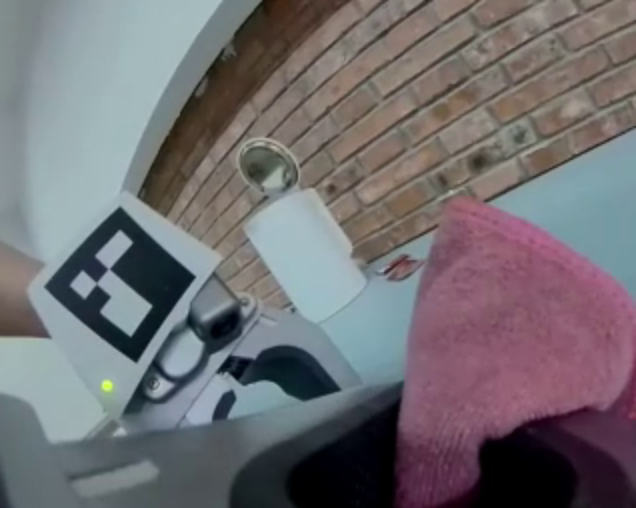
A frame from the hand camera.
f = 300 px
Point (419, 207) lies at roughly 612mm from the camera.
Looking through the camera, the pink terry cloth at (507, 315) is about 76mm away.
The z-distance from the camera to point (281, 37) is 646mm.
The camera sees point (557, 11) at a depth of 310mm.
